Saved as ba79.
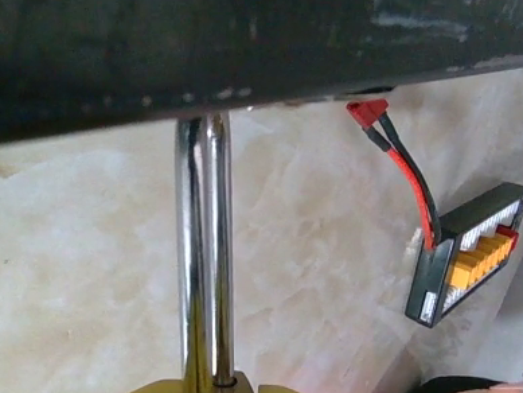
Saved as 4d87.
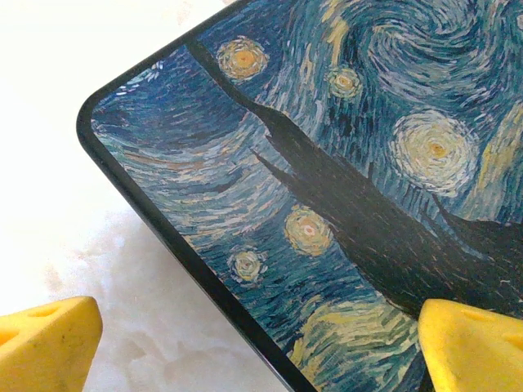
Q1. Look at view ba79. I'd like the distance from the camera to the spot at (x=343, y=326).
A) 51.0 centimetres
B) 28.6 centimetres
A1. B

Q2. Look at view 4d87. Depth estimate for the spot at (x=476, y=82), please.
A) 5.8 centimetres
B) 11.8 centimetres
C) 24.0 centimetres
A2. B

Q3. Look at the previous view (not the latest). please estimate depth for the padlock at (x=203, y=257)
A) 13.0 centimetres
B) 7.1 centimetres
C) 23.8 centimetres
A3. B

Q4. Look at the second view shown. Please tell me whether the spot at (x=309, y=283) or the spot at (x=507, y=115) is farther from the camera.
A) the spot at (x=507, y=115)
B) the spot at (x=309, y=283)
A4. A

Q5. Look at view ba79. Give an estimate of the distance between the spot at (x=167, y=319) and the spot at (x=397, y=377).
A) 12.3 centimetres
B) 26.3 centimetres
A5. B

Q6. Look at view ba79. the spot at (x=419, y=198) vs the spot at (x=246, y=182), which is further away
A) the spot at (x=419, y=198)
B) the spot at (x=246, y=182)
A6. A

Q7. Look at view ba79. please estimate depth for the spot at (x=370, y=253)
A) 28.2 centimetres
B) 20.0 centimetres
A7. A

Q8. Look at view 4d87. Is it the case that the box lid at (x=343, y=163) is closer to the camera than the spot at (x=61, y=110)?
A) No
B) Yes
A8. B

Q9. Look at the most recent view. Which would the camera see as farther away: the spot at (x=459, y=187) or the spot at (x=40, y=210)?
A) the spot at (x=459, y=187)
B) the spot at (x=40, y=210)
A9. B

